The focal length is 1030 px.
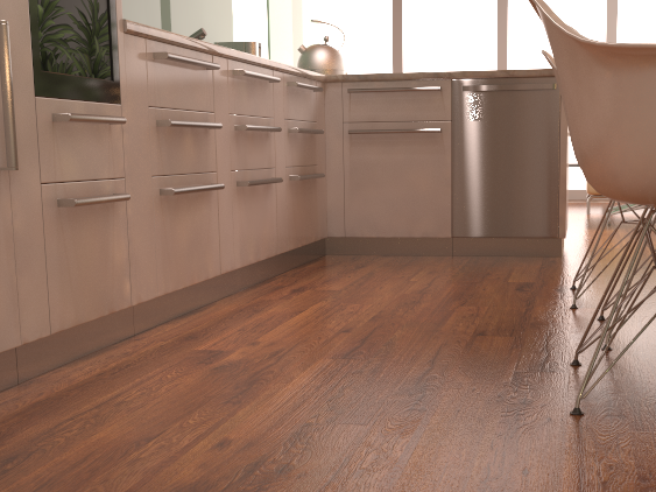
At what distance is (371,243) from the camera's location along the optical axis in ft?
17.2

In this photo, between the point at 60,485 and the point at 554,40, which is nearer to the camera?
the point at 60,485

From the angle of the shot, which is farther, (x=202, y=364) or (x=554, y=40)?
(x=202, y=364)

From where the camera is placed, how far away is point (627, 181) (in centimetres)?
203

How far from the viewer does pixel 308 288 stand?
158 inches

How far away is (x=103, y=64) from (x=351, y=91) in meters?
2.40

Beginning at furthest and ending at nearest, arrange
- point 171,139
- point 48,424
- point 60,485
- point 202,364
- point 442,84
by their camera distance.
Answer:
point 442,84 > point 171,139 > point 202,364 > point 48,424 > point 60,485

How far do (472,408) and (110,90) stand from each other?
1.41 m

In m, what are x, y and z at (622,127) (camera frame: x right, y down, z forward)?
(0.57, -0.23, 1.99)

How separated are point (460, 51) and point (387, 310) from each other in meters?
7.06

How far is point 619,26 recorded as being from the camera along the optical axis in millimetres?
9697

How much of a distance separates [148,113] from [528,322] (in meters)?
1.31

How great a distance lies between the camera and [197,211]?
11.5 feet

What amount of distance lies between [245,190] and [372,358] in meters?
1.52

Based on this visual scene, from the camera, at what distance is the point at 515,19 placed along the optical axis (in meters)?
9.92

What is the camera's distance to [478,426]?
196cm

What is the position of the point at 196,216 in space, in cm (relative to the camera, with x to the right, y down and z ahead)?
(-44, -10, 349)

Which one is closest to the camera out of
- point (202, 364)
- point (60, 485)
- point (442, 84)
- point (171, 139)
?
point (60, 485)

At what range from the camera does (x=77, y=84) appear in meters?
2.69

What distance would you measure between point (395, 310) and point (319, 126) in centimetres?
190

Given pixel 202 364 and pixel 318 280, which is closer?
pixel 202 364

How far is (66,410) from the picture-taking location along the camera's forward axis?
2.15 m

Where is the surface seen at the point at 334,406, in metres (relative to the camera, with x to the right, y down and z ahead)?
(0.01, 0.34, 2.14)
